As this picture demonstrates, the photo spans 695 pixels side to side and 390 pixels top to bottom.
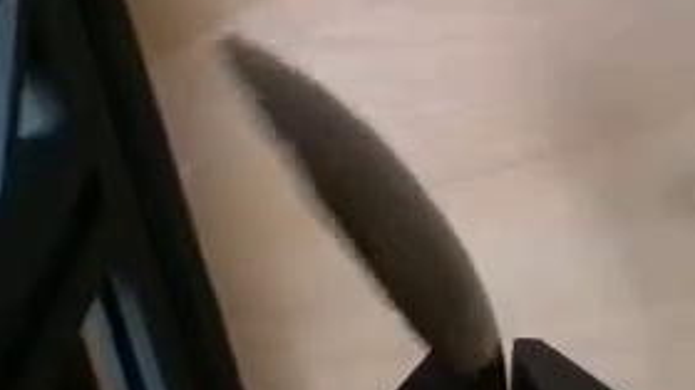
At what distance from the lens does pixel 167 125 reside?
0.208m

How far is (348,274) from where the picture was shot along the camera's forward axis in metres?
0.178

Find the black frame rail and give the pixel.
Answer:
[75, 254]

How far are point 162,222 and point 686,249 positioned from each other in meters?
0.120

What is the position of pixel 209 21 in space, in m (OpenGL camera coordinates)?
(-0.032, 0.041, -0.194)

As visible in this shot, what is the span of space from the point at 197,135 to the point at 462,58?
77 millimetres

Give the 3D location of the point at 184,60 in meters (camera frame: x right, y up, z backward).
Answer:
(-0.039, 0.032, -0.201)

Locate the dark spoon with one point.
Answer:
(366,224)

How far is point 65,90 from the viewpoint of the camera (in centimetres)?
19.0

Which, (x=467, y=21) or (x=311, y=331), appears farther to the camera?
(x=311, y=331)

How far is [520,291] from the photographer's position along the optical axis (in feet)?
0.505

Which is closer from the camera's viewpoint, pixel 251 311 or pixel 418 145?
pixel 418 145

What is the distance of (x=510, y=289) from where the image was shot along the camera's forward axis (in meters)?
0.155

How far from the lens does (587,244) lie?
143 millimetres

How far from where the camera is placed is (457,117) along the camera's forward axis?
0.156 meters

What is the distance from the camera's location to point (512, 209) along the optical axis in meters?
0.152

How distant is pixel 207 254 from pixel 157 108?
38mm

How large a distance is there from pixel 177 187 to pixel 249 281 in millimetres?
29
